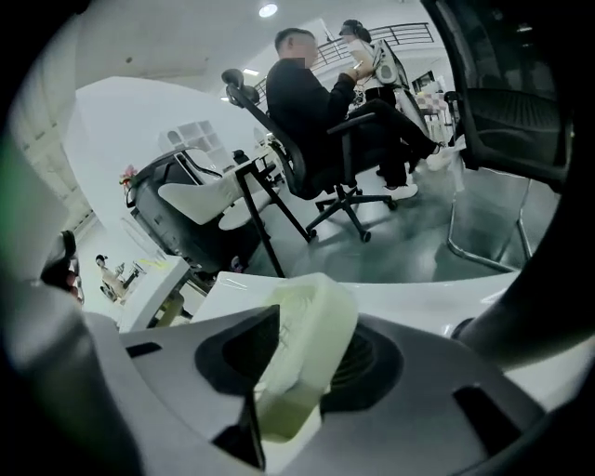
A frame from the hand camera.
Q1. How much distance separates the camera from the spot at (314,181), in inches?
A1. Around 26.1 in.

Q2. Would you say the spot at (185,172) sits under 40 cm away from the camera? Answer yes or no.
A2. No.

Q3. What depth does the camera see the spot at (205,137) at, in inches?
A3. Looks like 73.5 in.

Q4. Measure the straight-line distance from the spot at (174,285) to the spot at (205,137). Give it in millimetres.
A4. About 2732 mm, straight-line.

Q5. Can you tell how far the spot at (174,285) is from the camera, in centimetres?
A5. Somewhere near 40.2 cm.

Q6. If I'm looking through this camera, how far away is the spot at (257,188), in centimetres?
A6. About 70.5 cm.

